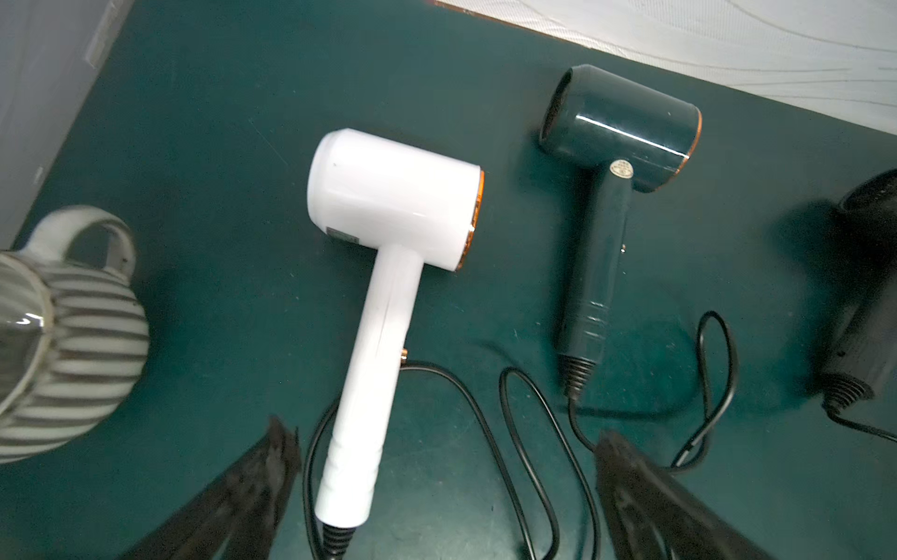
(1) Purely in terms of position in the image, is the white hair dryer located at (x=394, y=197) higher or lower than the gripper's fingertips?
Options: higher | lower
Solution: higher
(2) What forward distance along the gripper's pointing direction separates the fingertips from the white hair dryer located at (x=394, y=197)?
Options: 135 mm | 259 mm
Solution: 135 mm
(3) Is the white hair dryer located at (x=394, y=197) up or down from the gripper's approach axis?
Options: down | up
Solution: up
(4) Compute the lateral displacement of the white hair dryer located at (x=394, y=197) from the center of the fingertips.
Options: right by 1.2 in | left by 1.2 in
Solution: left by 1.2 in
